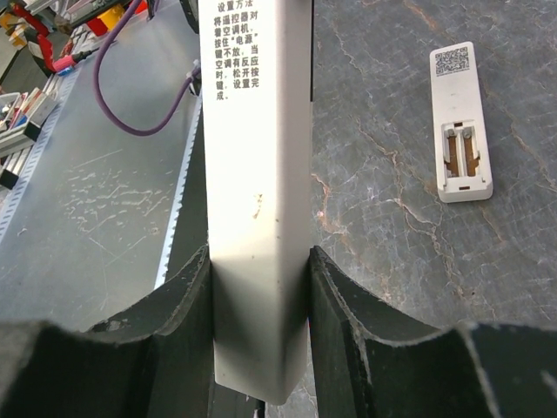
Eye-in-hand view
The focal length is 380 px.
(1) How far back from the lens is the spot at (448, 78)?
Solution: 0.32 m from the camera.
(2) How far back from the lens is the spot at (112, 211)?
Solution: 0.47 m from the camera.
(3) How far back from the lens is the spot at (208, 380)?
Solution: 0.11 m from the camera.
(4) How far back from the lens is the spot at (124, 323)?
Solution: 0.07 m from the camera.
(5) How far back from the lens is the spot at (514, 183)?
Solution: 0.27 m from the camera.
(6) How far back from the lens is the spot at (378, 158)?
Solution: 0.34 m from the camera.
